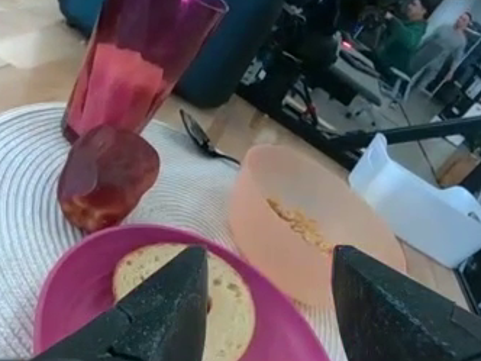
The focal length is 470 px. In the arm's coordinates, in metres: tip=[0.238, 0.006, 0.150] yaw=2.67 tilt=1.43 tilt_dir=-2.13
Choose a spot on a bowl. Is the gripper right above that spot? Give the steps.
Bowl: at (284, 177)
Going straight down, the gripper lands: below the picture
Gap right in the picture: about 0.134 m
Gap up in the picture: about 0.357 m
Picture right, in the arm's axes = (cos(yaw), sin(yaw)) = (cos(2.67), sin(2.67)) = (-0.891, 0.454)
Picture up, in the arm's axes = (-sin(yaw), cos(yaw)) = (-0.454, -0.891)
Move = gap right * picture right + gap up * picture up = 0.134 * (-0.891, 0.454) + 0.357 * (-0.454, -0.891) = (-0.281, -0.257) m
Target = tip + move = (0.238, 0.006) + (-0.281, -0.257) = (-0.043, -0.251) m
Distance to move = sqrt((-0.281)^2 + (-0.257)^2) = 0.381 m
Lined up (within 0.02 m)? 0.381 >= 0.02, so no
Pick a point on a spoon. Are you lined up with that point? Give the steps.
Spoon: at (197, 134)
Going straight down, the gripper lands: below the picture
Gap right in the picture: about 0.037 m
Gap up in the picture: about 0.406 m
Picture right, in the arm's axes = (cos(yaw), sin(yaw)) = (cos(2.67), sin(2.67)) = (-0.891, 0.454)
Picture up, in the arm's axes = (-sin(yaw), cos(yaw)) = (-0.454, -0.891)
Move = gap right * picture right + gap up * picture up = 0.037 * (-0.891, 0.454) + 0.406 * (-0.454, -0.891) = (-0.217, -0.345) m
Target = tip + move = (0.238, 0.006) + (-0.217, -0.345) = (0.021, -0.339) m
Distance to move = sqrt((-0.217)^2 + (-0.345)^2) = 0.408 m
Lined up (within 0.02 m)? 0.408 >= 0.02, so no
